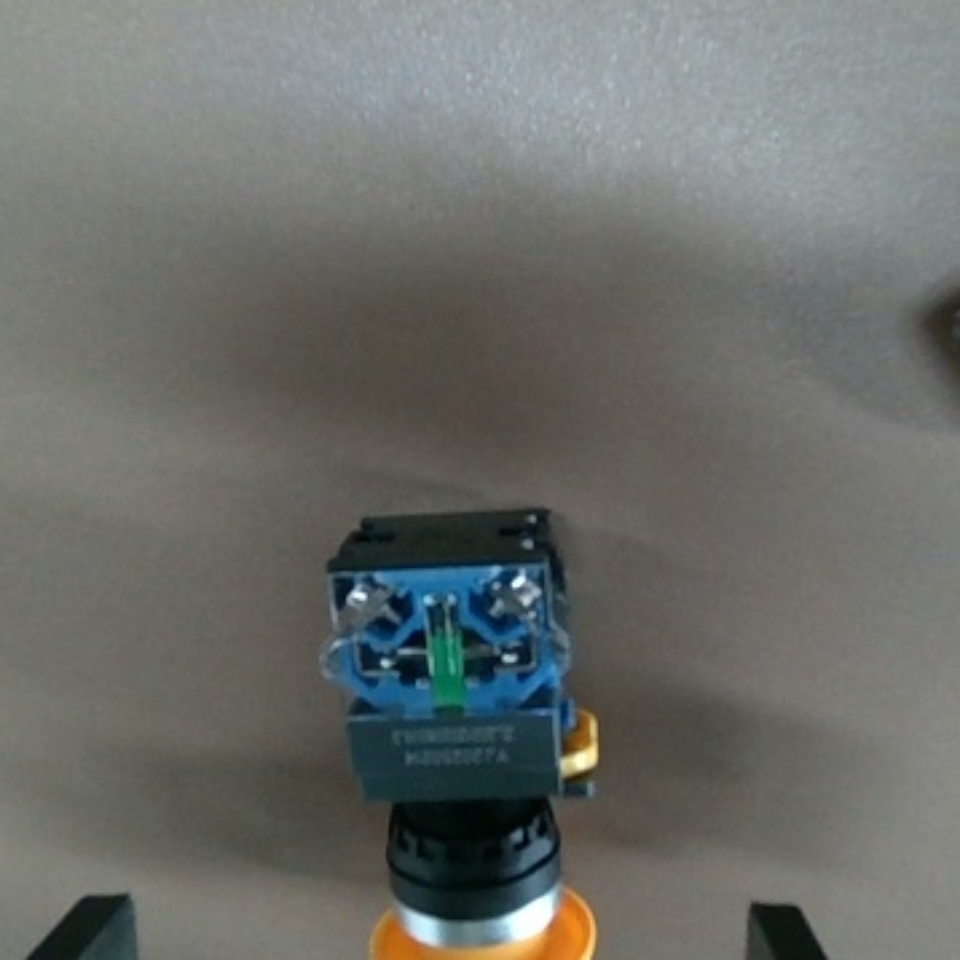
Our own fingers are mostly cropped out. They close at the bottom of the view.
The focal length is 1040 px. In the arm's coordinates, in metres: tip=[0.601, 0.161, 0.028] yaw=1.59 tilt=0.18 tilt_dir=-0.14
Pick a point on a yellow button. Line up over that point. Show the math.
Yellow button: pixel (459, 760)
Going straight down, the gripper lands at: (451, 922)
Gap right in the image ≈ 0.003 m
Gap up in the image ≈ 0.028 m
Image right, in the arm's axes = (cos(yaw), sin(yaw)) = (cos(1.59), sin(1.59)) = (-0.019, 1.000)
Image up, in the arm's axes = (-sin(yaw), cos(yaw)) = (-1.000, -0.019)
Move = gap right × image right + gap up × image up = 0.003 × (-0.019, 1.000) + 0.028 × (-1.000, -0.019) = (-0.028, 0.002) m
Target = tip + move = (0.601, 0.161) + (-0.028, 0.002) = (0.573, 0.163) m
Distance to move = √((-0.028)² + 0.002²) = 0.028 m
Lined up to begin with (within 0.02 m)? 0.028 ≥ 0.02, so no
